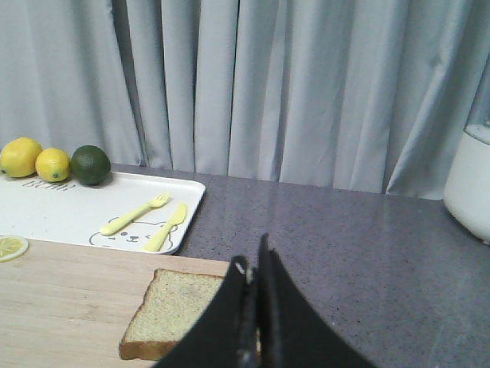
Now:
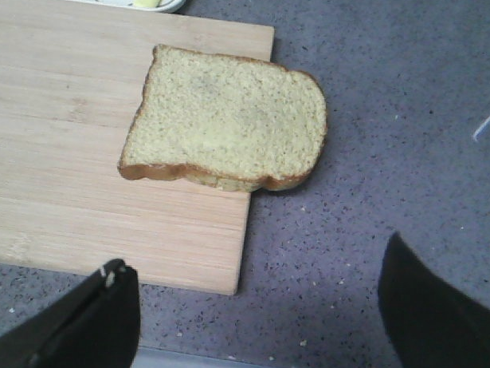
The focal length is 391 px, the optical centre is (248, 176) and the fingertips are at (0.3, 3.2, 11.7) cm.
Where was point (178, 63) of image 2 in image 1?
[172, 279]
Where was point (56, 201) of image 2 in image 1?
out of view
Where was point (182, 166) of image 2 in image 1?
[169, 343]
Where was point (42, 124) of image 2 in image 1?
[61, 321]
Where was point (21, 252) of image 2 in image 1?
out of view
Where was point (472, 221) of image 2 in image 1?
out of view
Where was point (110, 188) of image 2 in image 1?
[108, 366]
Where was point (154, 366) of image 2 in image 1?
out of view
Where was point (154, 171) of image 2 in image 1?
[147, 347]
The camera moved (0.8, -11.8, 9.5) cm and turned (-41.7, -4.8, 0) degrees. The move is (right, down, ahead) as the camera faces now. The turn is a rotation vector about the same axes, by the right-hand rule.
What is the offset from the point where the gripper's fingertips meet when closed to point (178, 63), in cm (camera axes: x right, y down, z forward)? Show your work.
Same point in image 1: (172, 279)
Lens distortion: small
With the camera's turn undone = (172, 279) rotated by (41.7, 4.8, 0) degrees = (202, -22)
Shift in y = -22 - 63 = -85 px
Pixels from centre = -22 - 176 = -198 px
Depth = (focal length * move down - pixels from centre * move ahead) / shift = (391 * (-11.8) - (-198) * 9.5) / (-85) = (-4613.8 - (-1881)) / (-85) = -2732.8 / (-85) = 32.2 cm
Right of the camera = (x - centre x) * depth / focal length = (178 - 248) * 32.2 / 391 = -5.8 cm
Down from the camera = (y - centre y) * depth / focal length = (63 - 176) * 32.2 / 391 = -9.3 cm
Offset = (right, down, depth) - fingertips = (-5.8, -9.3, 32.2) - (0.3, 3.2, 11.7) = (-6.1, -12.5, 20.5) cm
Between the fingers? no
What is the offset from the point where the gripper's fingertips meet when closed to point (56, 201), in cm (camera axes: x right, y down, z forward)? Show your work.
Same point in image 1: out of view, so can't triangulate
Estimated depth ≈ 27.4 cm
Right of the camera ≈ -13.3 cm
Down from the camera ≈ 1.7 cm
Offset = (right, down, depth) - fingertips = (-13.3, 1.7, 27.4) - (0.3, 3.2, 11.7) = (-13.6, -1.5, 15.7) cm
Between the fingers? no
